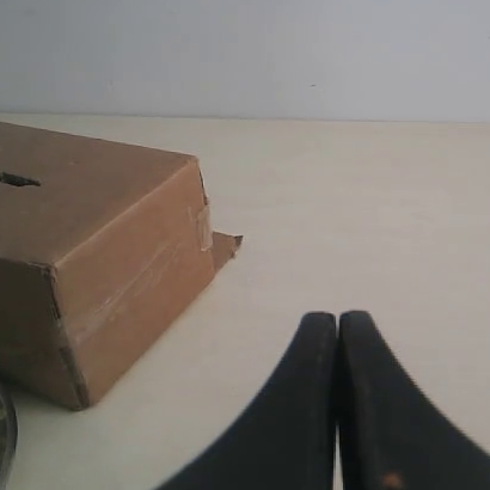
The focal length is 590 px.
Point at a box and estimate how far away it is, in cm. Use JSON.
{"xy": [85, 245], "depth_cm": 31.1}
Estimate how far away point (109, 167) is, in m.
0.380
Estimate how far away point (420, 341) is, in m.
0.386
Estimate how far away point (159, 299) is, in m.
0.382
